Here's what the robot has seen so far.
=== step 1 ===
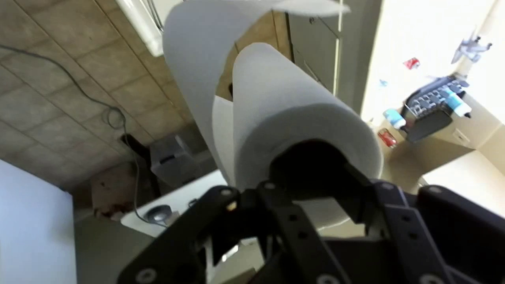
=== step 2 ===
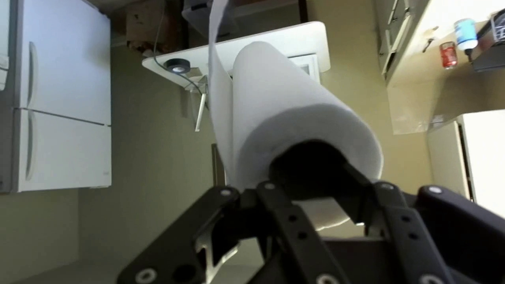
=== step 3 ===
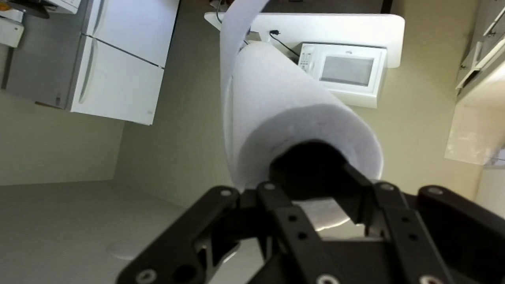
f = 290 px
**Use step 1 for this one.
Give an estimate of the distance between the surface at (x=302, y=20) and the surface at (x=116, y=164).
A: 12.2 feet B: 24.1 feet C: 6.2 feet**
C

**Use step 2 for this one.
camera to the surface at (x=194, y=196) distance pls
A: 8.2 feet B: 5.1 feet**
A

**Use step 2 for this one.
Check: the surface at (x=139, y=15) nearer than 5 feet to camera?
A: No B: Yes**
A

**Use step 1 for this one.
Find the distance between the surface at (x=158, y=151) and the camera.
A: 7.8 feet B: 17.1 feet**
A

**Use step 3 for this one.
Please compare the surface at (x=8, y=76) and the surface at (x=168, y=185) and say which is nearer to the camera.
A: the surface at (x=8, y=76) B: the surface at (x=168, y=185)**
A

